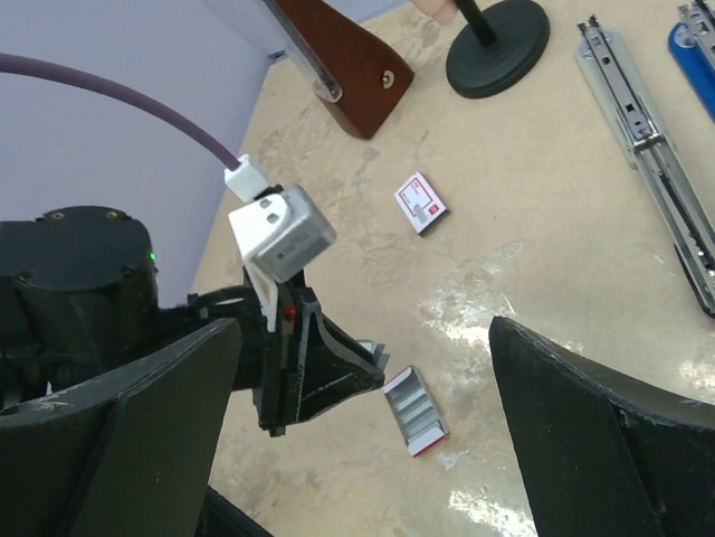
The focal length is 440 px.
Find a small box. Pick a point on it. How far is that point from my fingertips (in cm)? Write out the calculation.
Where the fingertips would meet: at (362, 328), depth: about 14.9 cm
Small box: at (420, 204), depth: about 46.5 cm
Ahead = object depth - fingertip depth = 46.5 - 14.9 = 31.6 cm
Right of the fingertips: about 5.9 cm
Down from the fingertips: about -9.3 cm
Straight-line distance = sqrt(ahead^2 + right^2 + down^2) = sqrt(31.6^2 + 5.9^2 + (-9.3)^2) = 33.5 cm
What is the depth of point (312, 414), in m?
0.305
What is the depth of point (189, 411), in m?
0.110
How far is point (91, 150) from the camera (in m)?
0.670
